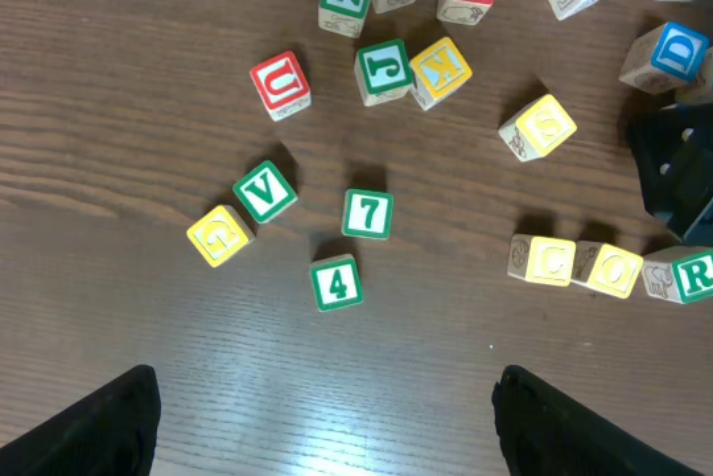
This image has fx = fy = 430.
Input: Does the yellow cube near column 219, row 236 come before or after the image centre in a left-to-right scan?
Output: Before.
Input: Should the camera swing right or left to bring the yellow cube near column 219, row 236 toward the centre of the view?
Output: Left.
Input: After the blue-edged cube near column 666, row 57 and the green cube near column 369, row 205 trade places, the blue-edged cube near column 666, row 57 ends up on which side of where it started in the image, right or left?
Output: Left.
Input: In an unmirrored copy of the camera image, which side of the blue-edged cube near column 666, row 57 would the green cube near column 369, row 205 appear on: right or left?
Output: Left.
